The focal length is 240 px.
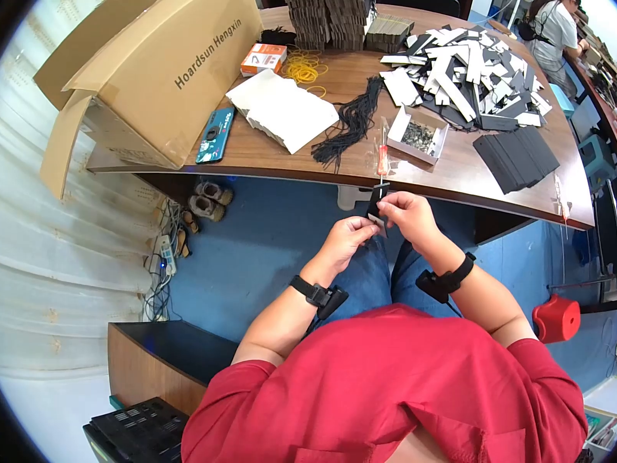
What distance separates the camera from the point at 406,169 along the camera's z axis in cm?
40.0

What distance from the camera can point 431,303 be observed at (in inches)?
19.04

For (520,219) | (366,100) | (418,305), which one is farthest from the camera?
(520,219)

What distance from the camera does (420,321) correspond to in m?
0.271

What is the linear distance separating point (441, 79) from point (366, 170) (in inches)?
11.80

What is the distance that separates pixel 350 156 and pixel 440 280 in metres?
0.277

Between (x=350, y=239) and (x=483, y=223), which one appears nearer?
(x=350, y=239)

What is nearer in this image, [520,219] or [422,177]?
[422,177]

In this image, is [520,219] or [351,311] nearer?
[351,311]

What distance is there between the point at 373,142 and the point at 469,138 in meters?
0.225

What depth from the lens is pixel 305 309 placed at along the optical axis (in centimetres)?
39.1

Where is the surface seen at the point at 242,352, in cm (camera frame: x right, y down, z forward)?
(-11.3, 20.1, 34.9)

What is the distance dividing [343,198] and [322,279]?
2.500ft

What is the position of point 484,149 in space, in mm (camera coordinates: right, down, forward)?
(366, -170, 377)

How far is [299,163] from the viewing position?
44.3 centimetres

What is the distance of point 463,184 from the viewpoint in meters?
0.376

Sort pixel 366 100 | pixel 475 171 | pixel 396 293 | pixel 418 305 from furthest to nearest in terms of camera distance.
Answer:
pixel 396 293 → pixel 418 305 → pixel 366 100 → pixel 475 171

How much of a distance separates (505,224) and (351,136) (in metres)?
1.114

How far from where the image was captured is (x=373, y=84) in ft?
1.507

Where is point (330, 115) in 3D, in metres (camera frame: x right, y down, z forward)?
(0.043, -0.238, 0.446)

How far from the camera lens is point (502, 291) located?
0.278 meters

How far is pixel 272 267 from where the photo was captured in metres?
1.186

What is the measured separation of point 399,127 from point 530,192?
1.093 ft
